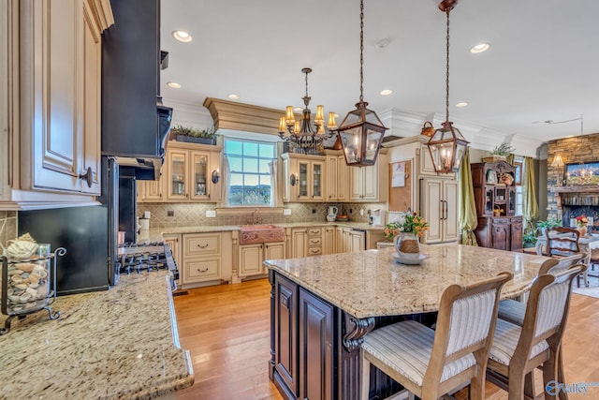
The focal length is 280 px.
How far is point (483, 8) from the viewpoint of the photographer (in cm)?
234

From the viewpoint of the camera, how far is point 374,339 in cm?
142

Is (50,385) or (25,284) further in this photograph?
(25,284)

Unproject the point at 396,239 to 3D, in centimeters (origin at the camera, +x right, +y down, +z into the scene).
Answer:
(75, 30, 215)

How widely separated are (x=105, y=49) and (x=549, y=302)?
2554 millimetres

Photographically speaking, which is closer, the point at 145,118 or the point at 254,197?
the point at 145,118

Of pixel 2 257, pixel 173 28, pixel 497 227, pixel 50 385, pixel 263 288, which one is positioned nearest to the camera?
pixel 50 385

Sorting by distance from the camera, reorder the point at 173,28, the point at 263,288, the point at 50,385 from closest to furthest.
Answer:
the point at 50,385
the point at 173,28
the point at 263,288

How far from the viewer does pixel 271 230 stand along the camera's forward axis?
466 cm

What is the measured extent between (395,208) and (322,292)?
369 centimetres

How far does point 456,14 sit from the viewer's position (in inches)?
95.1

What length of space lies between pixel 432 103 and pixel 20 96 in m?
5.03

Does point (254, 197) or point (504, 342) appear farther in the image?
point (254, 197)

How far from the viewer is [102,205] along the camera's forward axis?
143cm

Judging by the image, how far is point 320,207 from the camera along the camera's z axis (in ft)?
19.4

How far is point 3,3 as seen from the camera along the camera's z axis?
56 cm

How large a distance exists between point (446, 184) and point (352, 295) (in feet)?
13.4

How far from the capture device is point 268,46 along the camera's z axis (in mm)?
2912

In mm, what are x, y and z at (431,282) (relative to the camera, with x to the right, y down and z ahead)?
(774, 482, 1621)

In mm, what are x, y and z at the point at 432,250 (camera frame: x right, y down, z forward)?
(1275, 483, 2650)

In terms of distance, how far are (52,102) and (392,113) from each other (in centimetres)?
489

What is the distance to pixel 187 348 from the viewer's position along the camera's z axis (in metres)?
2.61

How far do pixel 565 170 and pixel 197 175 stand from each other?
880cm
